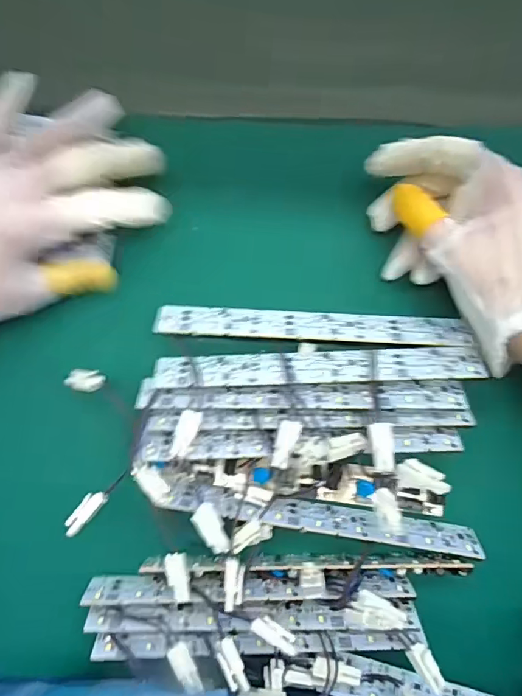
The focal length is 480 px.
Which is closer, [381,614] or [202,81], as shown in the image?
[381,614]

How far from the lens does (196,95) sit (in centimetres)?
52.2

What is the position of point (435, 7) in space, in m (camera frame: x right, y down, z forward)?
(0.167, -0.325, 0.477)

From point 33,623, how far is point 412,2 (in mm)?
630

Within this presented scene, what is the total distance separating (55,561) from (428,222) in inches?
13.52

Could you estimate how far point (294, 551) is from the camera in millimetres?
302

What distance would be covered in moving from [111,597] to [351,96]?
1.699 feet

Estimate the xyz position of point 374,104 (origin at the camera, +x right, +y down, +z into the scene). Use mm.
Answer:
(120, -257, 524)

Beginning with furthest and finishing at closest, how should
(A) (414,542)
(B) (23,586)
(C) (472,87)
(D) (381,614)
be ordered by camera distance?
(C) (472,87) > (B) (23,586) > (A) (414,542) > (D) (381,614)

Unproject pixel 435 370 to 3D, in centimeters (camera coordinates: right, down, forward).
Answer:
(10.1, 1.3, 28.4)

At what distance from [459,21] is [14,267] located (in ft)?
1.521

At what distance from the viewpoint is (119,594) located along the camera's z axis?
0.921ft

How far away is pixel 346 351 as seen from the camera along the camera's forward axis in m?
0.298

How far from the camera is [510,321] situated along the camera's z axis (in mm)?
251

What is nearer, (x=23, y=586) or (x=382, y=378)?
(x=382, y=378)

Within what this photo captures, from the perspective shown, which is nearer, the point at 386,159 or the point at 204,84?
the point at 386,159

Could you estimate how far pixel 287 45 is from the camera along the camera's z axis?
1.701ft

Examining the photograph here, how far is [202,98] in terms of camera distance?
20.66 inches

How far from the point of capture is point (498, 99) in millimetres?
476

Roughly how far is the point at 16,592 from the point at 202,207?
12.09 inches

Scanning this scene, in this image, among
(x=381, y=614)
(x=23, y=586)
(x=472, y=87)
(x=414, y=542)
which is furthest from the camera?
(x=472, y=87)

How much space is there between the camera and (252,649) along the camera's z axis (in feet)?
0.904

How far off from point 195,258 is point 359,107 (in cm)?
29.8
